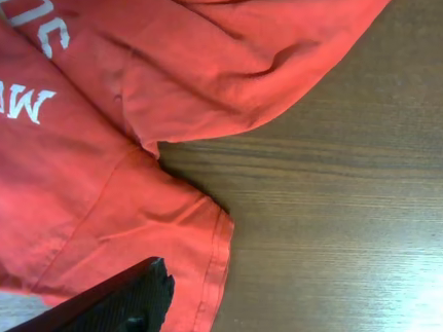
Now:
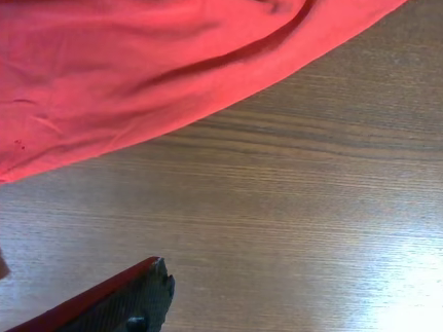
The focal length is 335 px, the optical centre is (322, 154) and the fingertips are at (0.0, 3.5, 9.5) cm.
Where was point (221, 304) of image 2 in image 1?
[235, 328]
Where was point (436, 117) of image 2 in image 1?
[440, 136]
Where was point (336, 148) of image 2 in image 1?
[343, 170]
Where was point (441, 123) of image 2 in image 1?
out of view
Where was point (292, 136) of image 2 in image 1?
[300, 160]
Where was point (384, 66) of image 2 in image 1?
[387, 88]
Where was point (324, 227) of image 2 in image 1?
[334, 248]
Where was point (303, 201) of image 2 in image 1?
[313, 223]
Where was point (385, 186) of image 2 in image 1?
[394, 205]
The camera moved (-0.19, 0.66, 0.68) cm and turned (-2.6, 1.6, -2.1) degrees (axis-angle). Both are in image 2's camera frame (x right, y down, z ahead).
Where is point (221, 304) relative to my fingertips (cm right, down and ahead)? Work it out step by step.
Match in image 1: (235, 328)
Lens distortion: small
Without the rotation = (235, 328) rotated by (2.6, -1.6, 2.1) degrees = (221, 307)
Disparity in y = 307 - 304 = 3 px, too small to triangulate
Estimated depth: about 31.4 cm
Right of the camera: about -9.6 cm
Down from the camera: about 14.2 cm
From the fingertips = (right, down, depth) - fingertips = (-9.6, 14.2, 31.4) - (0.0, 3.5, 9.5) = (-9.6, 10.7, 21.9) cm
Would closing now pinch that exact spot? no
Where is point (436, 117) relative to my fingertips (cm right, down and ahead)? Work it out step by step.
Match in image 1: (440, 136)
Lens distortion: small
Without the rotation = (440, 136) rotated by (2.6, -1.6, 2.1) degrees = (431, 125)
Disparity in y = 125 - 117 = 8 px, too small to triangulate
Estimated depth: about 31.0 cm
Right of the camera = (x - centre x) * depth / focal length = (436 - 322) * 31.0 / 335 = 10.5 cm
Down from the camera = (y - centre y) * depth / focal length = (117 - 154) * 31.0 / 335 = -3.4 cm
From the fingertips = (right, down, depth) - fingertips = (10.5, -3.4, 31.0) - (0.0, 3.5, 9.5) = (10.5, -6.9, 21.5) cm
Would closing now pinch that exact spot? no
